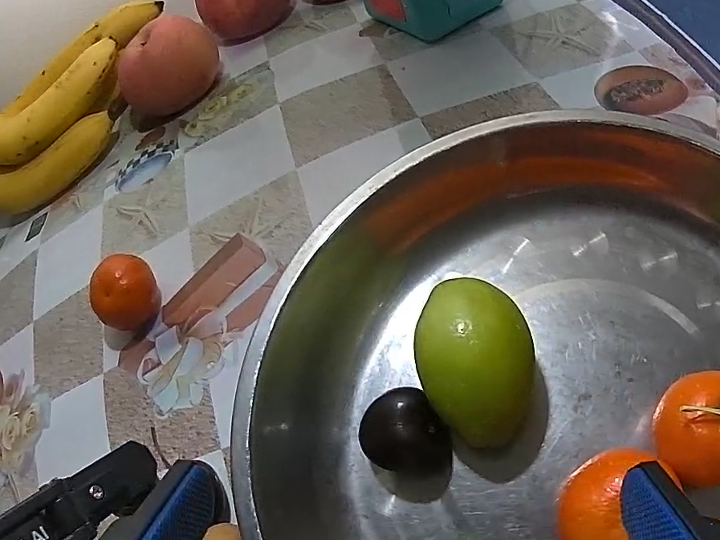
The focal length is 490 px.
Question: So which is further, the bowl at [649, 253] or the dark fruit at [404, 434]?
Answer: the bowl

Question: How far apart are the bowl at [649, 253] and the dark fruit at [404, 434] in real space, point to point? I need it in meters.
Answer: 0.120 meters

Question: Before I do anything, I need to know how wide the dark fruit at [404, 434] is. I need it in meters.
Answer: 0.030 meters

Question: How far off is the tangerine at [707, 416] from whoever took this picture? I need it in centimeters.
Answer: 12.5 centimeters

